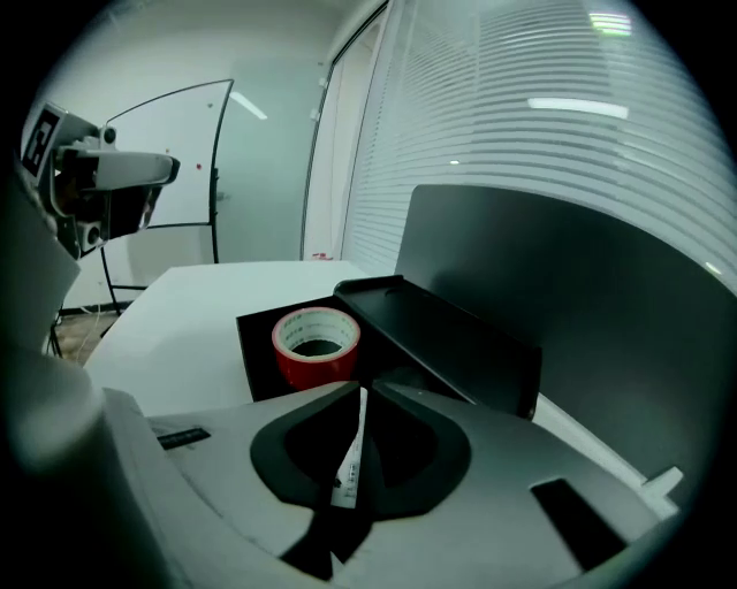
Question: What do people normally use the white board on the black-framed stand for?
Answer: Writing and drawing with markers

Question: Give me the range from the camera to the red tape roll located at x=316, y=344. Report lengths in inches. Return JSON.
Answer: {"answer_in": 8.4}

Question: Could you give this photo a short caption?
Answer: A gripper reaches toward a black box holding a roll of tape on a white table.

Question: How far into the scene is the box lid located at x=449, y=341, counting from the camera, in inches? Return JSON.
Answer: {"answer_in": 6.5}

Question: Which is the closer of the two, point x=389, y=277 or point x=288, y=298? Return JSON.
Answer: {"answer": "point x=389, y=277"}

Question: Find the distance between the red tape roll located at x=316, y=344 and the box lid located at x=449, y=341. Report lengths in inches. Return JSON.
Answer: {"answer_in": 6.2}

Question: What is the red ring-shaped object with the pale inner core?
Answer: A roll of tape

